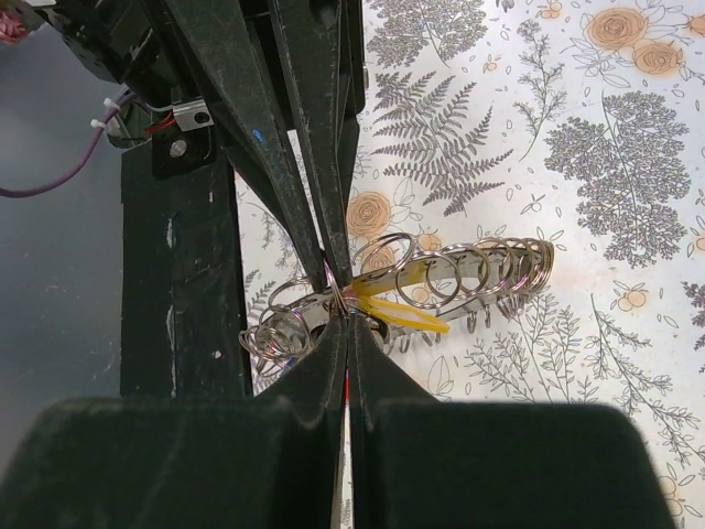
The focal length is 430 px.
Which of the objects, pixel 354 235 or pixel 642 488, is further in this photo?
pixel 354 235

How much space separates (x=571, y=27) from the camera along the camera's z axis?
13.39 inches

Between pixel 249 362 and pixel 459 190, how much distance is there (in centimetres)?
20.9

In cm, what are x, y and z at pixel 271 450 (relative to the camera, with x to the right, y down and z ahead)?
(-0.6, 1.4, 3.3)

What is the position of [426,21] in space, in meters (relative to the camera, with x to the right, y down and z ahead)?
(0.067, -0.224, 0.388)

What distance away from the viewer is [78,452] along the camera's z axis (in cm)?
3.1

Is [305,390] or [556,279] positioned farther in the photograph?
[556,279]

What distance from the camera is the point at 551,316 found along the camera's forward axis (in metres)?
0.278

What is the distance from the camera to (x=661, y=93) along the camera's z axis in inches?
11.85

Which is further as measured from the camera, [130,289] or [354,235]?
[130,289]

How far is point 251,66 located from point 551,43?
1.035 feet

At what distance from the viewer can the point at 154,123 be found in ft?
1.474

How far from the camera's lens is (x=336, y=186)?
0.129m

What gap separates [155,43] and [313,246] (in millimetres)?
360

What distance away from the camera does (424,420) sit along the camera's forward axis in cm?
3.3

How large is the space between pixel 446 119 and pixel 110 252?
33.9cm

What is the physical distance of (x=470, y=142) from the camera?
1.101 ft
